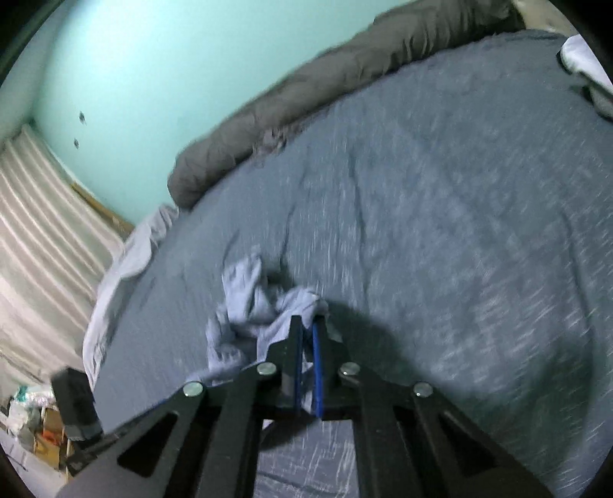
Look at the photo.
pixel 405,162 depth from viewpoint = 263 mm
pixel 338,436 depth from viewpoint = 134 mm
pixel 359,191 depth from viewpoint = 287 mm
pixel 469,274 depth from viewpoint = 143 mm
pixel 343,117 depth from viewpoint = 530 mm
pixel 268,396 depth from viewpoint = 71 mm
